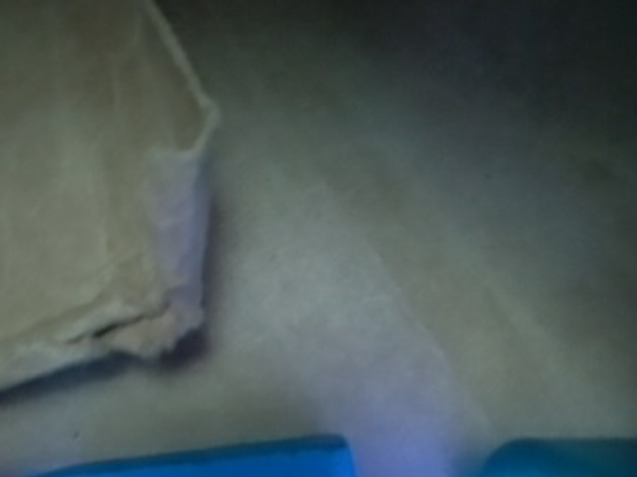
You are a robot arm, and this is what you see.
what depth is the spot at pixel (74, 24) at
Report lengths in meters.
Estimated at 0.075 m.
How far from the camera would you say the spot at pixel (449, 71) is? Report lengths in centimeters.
The depth is 7.4 cm.
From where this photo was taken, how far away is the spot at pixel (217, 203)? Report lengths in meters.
0.074 m or so.
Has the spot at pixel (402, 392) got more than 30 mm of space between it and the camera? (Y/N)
Y
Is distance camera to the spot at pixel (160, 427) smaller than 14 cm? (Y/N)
Y
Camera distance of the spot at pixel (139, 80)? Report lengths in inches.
Maybe 2.8 in.
